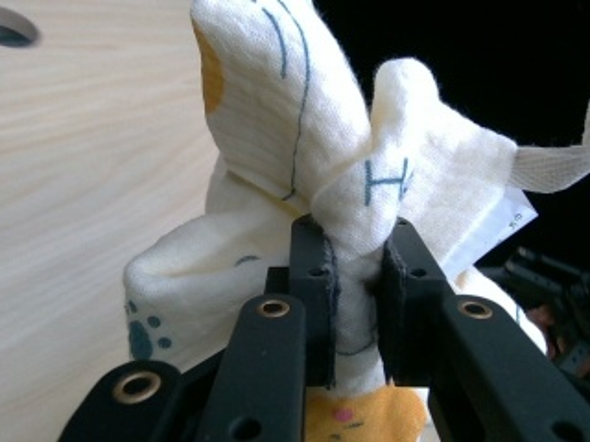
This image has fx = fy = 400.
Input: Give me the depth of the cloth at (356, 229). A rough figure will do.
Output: about 9cm
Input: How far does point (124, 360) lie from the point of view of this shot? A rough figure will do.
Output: about 23cm
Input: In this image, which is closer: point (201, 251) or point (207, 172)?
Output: point (201, 251)
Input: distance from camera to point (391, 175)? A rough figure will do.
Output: about 9cm
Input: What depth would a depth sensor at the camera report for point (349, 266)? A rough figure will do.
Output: about 9cm
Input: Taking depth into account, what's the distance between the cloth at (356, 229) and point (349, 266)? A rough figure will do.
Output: about 1cm
